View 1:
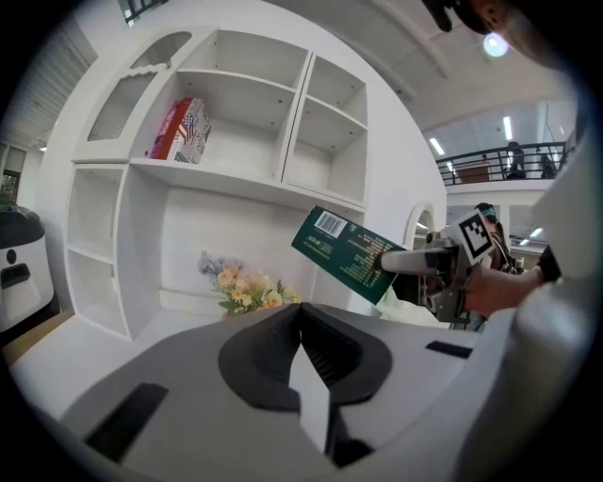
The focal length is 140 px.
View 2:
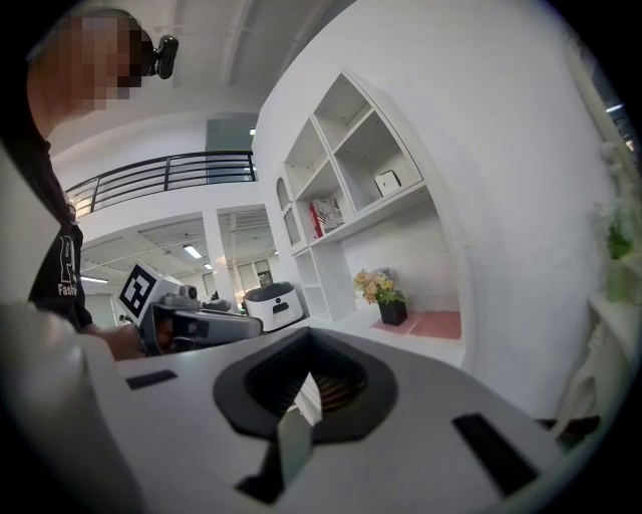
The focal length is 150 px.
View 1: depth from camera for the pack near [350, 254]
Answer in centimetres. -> 19.6 centimetres
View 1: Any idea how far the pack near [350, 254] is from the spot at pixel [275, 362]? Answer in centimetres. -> 16.1 centimetres
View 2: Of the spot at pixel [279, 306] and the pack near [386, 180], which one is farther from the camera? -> the spot at pixel [279, 306]
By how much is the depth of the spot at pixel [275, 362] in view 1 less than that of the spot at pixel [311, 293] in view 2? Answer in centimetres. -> 109.7 centimetres
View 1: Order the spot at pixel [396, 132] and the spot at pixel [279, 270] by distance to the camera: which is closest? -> the spot at pixel [279, 270]
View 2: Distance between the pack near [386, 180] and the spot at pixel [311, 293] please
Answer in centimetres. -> 93.4 centimetres
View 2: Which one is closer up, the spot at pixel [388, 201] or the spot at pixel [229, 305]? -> the spot at pixel [388, 201]
